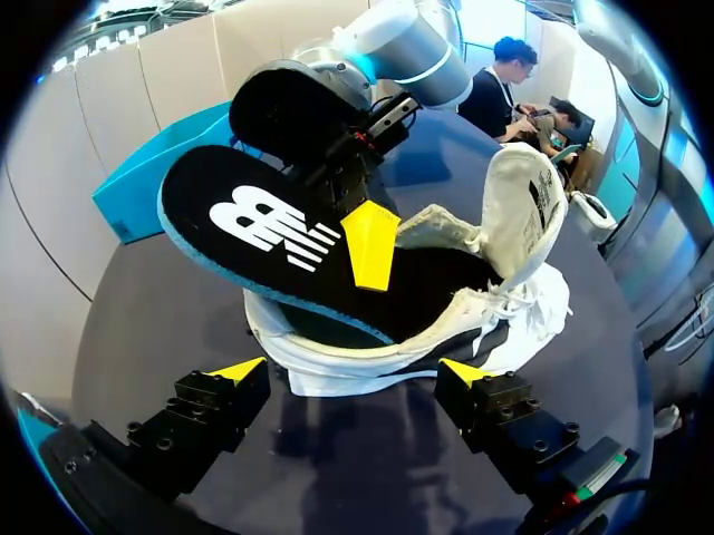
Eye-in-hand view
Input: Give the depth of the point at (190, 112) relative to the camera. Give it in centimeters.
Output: 145.4 cm
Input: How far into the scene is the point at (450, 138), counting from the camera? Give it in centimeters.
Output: 50.1 cm
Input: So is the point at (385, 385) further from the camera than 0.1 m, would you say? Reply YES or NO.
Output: YES
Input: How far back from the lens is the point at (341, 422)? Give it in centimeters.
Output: 16.2 cm
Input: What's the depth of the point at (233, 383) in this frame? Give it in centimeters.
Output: 7.0 cm
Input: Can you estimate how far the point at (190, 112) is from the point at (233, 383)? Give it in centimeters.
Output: 262.3 cm
